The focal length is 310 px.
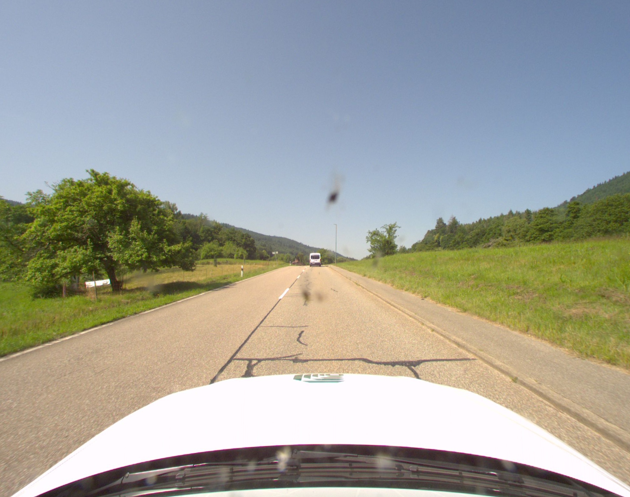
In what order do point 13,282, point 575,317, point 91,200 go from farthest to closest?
point 13,282 → point 91,200 → point 575,317

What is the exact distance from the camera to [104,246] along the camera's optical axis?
15.7m

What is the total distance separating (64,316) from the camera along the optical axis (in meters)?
8.86

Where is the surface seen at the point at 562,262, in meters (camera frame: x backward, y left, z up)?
(-8.26, -6.64, -0.38)

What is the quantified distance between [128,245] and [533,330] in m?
15.3

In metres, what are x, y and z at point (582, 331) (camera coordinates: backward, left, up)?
(-4.81, -4.21, -1.29)

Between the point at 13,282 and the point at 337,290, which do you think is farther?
the point at 13,282

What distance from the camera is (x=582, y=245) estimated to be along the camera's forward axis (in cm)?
985

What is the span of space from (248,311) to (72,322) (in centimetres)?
463

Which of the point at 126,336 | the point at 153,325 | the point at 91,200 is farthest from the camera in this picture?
the point at 91,200

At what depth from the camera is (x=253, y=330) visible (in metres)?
6.74

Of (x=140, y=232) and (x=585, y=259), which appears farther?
(x=140, y=232)

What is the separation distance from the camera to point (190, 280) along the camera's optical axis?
23.2m

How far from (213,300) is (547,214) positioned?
9171 cm

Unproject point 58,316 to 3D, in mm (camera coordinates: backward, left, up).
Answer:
(-9111, 7619, -2023)

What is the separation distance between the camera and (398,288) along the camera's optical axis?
547 inches

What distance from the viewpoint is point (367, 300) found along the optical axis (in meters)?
10.9

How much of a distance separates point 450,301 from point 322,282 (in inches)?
430

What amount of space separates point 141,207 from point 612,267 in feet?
58.4

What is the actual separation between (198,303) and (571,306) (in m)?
10.6

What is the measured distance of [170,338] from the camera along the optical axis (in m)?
6.14

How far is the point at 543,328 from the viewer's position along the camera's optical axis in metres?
5.35

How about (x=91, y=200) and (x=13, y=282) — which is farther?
(x=13, y=282)
